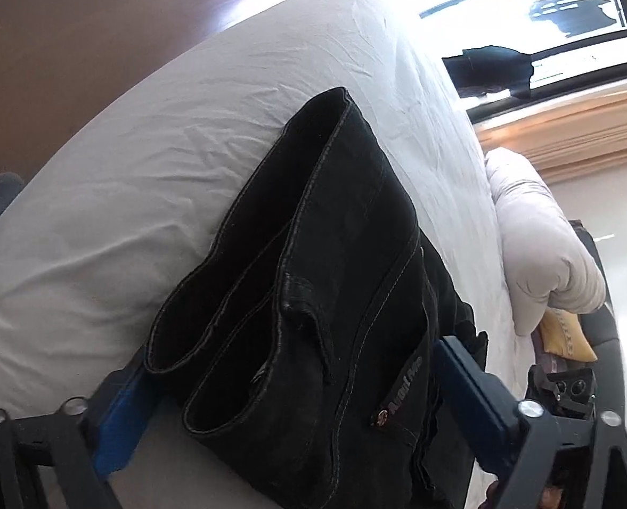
1. Estimate depth: point (x=581, y=196). Measure in centimeters.
~236.8 centimeters
2. So how far away from us is point (x=146, y=447) in this picture? Measure in centimeters.
~9.0 centimeters
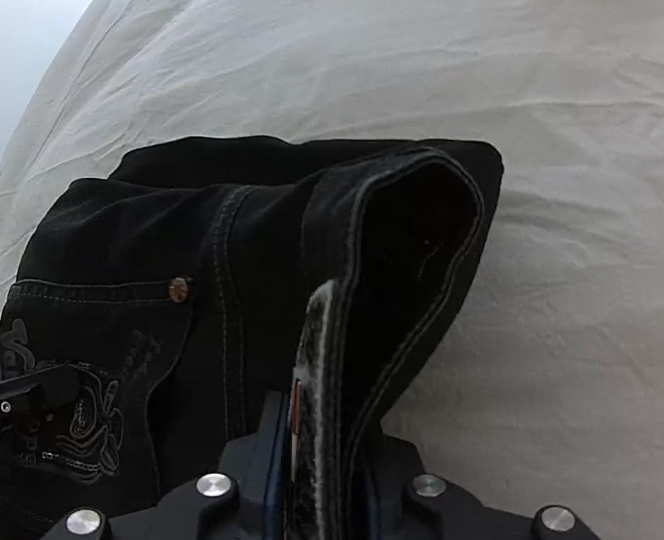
3. Estimate depth: point (x=111, y=286). Measure in centimeters.
~19.2 centimeters
4. So how far away from us is point (x=531, y=133) in this picture? Measure in centimeters.
~15.6 centimeters
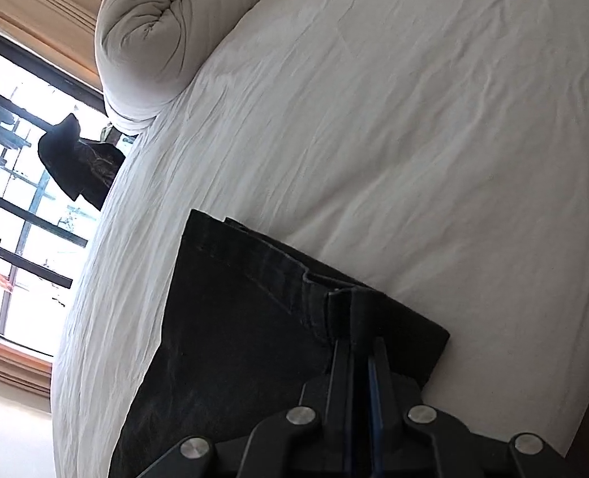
5. Estimate depth: point (x=405, y=57). Measure in centimeters.
~19.1 centimeters
6. So how far away from us is point (x=564, y=308) in this picture? Measure in centimeters.
~8.3 centimeters
